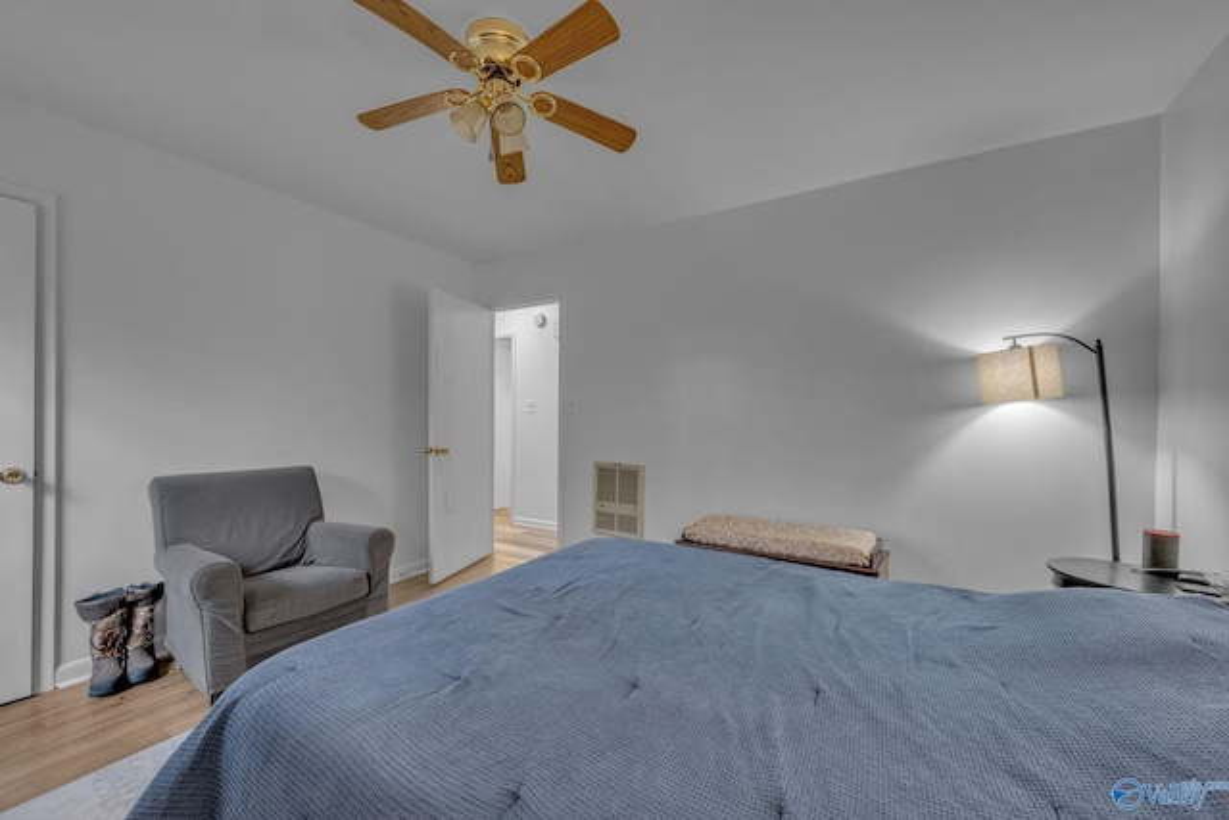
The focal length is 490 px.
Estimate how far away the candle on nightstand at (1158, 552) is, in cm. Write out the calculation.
Endpoints: (1159, 529), (1159, 570)
Physical size ~ 15.1 cm
Size in the image = 570 - 529 = 41 px
Depth = focal length * physical size / size in the image = 490 * 15.1 / 41 = 180.5 cm
